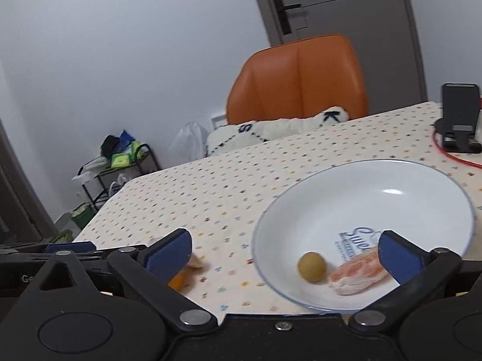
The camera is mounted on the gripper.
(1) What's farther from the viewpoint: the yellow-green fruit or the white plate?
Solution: white plate
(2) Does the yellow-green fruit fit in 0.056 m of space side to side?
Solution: Yes.
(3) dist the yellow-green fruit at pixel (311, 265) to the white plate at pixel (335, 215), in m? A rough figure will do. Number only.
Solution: 0.09
